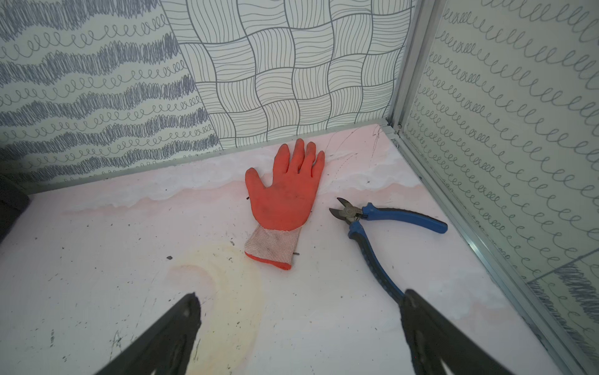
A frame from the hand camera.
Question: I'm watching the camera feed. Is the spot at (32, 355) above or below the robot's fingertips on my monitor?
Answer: The spot at (32, 355) appears below the robot's fingertips in the photo.

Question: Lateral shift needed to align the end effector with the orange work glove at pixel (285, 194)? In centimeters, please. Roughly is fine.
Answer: Just about 2 cm left.

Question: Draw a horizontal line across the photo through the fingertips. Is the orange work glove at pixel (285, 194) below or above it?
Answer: In the photo, the orange work glove at pixel (285, 194) is above the fingertips.

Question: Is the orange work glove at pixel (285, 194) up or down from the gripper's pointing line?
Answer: You'd move down.

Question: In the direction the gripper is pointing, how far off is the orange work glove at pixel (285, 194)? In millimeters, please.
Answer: About 221 mm, forward only.

